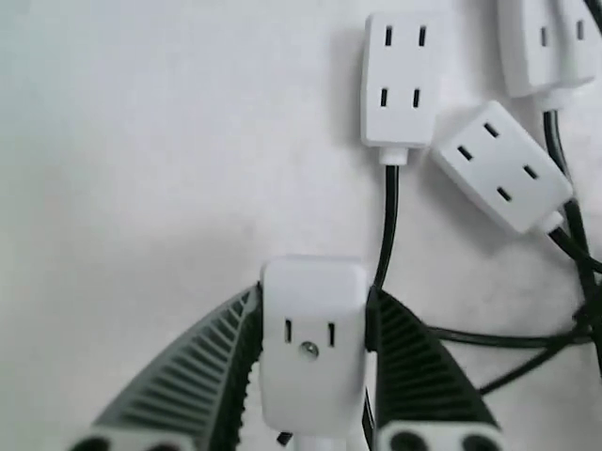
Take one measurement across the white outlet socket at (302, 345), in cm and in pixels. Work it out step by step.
Actual size ≈ 2.9 cm
Edges: (262, 344), (365, 349)
Size in the image = √((365 - 262)² + (349 - 344)²) = 103 px
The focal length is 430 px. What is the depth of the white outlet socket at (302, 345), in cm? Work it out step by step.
Distance from the camera = focal length · actual size / size in the image = 430 · 2.9 / 103 = 12.1 cm
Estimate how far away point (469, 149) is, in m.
0.15
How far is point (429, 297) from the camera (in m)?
0.18
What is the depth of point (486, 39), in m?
0.15
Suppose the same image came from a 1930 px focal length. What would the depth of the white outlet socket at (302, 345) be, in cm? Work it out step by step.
Distance from the camera = focal length · actual size / size in the image = 1930 · 2.9 / 103 = 54.3 cm
